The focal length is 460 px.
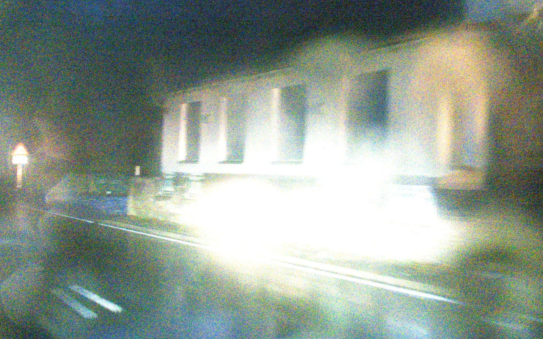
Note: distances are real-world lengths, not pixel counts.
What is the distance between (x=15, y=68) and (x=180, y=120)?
2013 cm

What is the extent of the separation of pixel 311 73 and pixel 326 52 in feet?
3.02

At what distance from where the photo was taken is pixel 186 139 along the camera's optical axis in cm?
1545

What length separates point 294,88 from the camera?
38.0 feet

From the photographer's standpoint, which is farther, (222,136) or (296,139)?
(222,136)

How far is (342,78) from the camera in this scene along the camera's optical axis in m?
10.2

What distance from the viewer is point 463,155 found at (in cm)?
925

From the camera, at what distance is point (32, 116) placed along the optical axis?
2888 centimetres

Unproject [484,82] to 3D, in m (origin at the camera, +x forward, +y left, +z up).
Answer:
(9.26, -4.27, 1.67)

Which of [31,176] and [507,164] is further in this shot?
[31,176]

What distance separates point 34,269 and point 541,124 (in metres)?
9.10

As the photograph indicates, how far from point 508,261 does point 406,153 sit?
10.3 feet

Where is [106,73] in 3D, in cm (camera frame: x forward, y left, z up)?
(3026, 1070, 594)

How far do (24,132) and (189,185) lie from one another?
2045 centimetres

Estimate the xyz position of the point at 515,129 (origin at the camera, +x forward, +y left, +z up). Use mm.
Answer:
(8901, -4706, 730)

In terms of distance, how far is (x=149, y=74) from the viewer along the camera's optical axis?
1359 inches

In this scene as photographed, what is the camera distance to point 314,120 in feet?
35.4

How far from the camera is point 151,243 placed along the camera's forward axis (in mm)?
14048

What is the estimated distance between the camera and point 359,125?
397 inches

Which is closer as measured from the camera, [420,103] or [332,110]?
[420,103]

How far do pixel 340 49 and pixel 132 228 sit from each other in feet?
23.8

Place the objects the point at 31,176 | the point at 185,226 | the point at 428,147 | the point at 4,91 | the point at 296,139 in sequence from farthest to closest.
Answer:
the point at 4,91, the point at 31,176, the point at 185,226, the point at 296,139, the point at 428,147

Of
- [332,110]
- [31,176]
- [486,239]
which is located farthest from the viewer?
[31,176]
